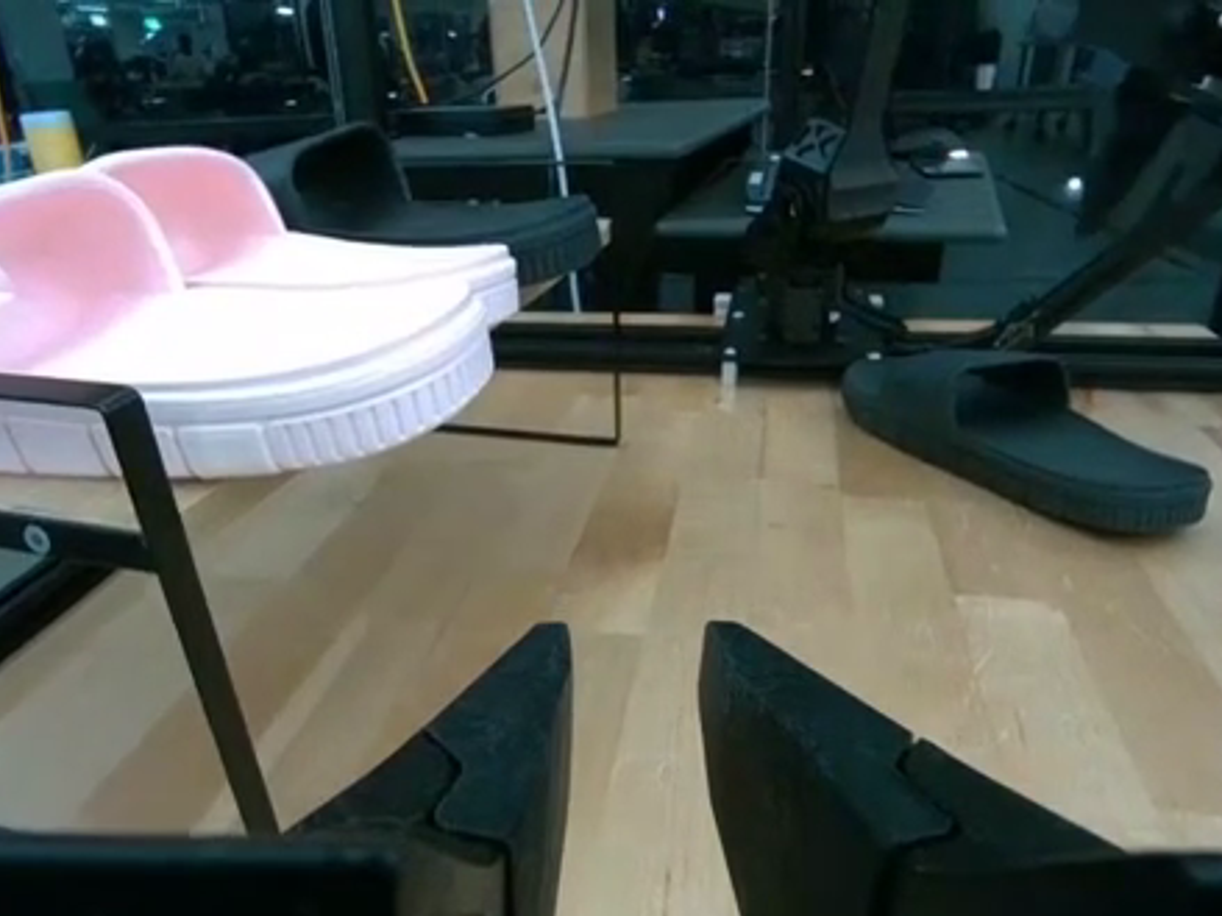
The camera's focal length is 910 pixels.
- If the arm is centered on the pink slide at (x=288, y=377) and needs to be centered on the black slide at (x=970, y=407), does it move left or right in the camera view?
- right
- To slide the black slide at (x=970, y=407) horizontally in the image until it touches the pink slide at (x=288, y=377), which way does the black slide at (x=970, y=407) move, right or left?
- left
